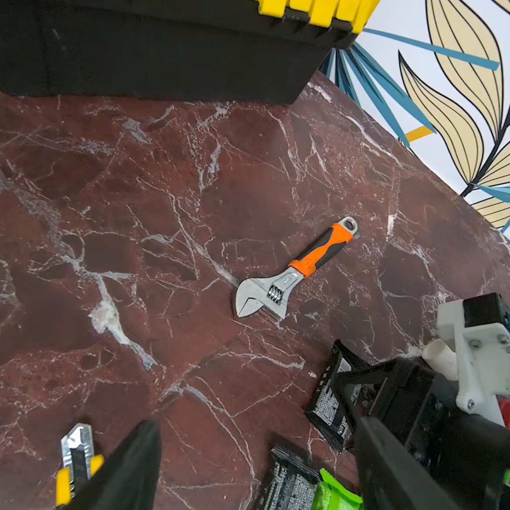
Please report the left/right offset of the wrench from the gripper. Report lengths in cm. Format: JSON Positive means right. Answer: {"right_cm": 0.3}
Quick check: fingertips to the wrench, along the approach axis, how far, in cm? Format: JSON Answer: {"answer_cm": 19.7}
